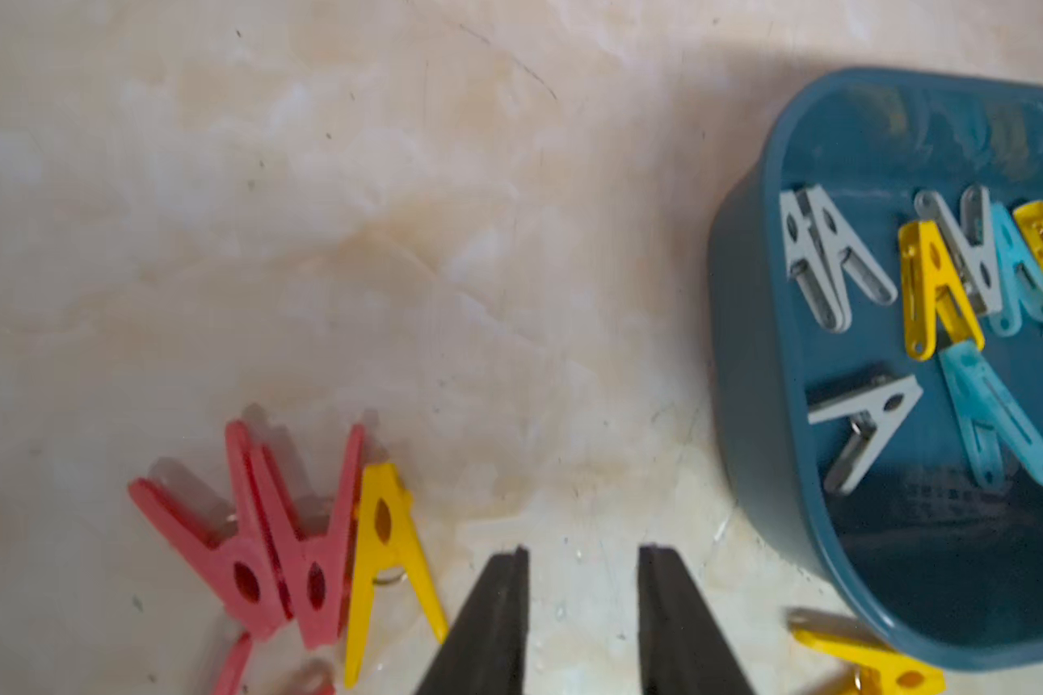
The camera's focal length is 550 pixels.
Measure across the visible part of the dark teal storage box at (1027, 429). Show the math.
True span ≈ 17.6 cm
Opposite edges: (1027, 85), (1027, 662)
Apparent span = 662 − 85 = 577 px
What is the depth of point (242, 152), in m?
0.189
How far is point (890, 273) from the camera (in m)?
0.238
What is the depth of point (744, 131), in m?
0.242
